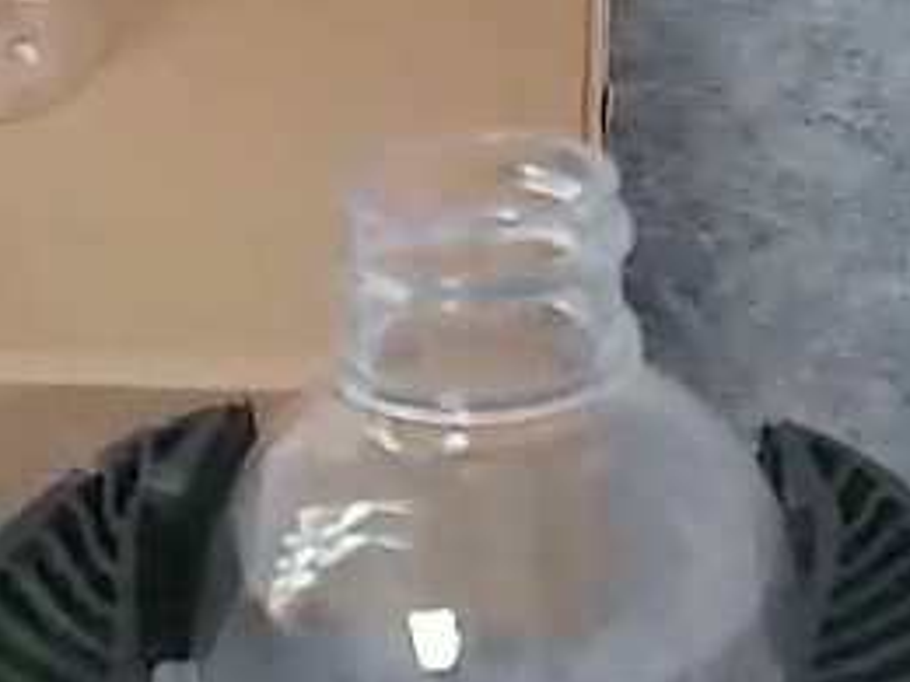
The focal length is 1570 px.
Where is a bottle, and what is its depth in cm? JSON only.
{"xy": [491, 673], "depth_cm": 10.8}
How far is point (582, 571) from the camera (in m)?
0.11
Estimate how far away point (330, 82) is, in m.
0.31
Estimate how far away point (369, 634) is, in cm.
11.0
